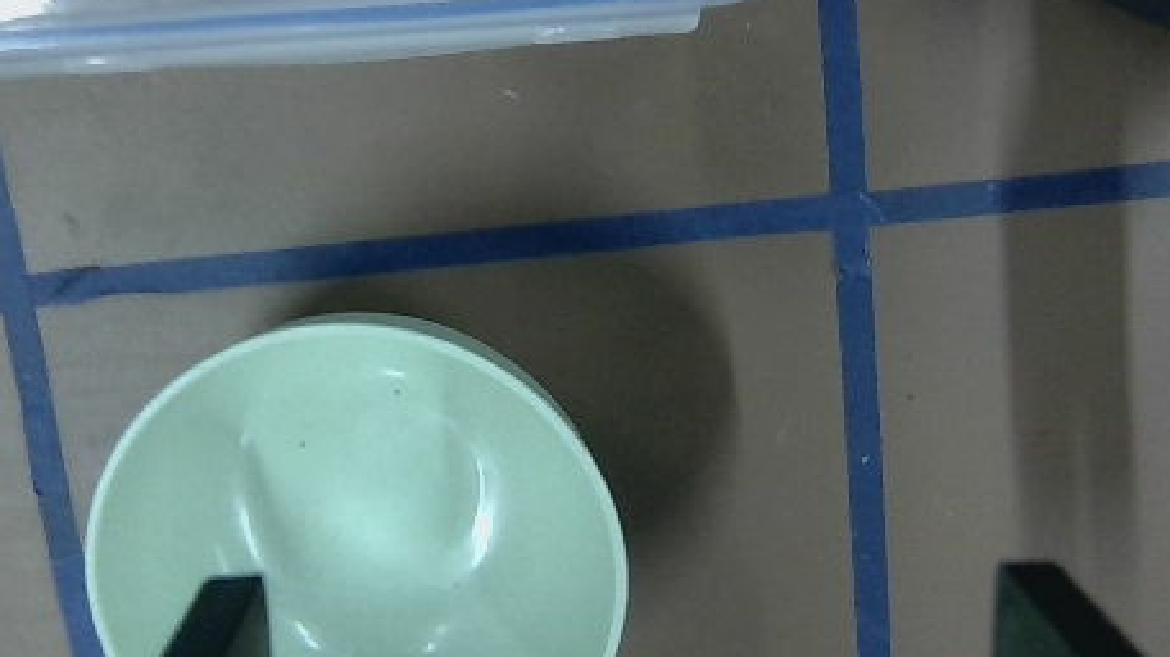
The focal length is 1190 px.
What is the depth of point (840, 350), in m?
0.334
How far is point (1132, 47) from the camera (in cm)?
31.4
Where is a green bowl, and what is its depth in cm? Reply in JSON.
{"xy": [419, 511], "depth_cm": 34.6}
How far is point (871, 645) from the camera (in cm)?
35.2
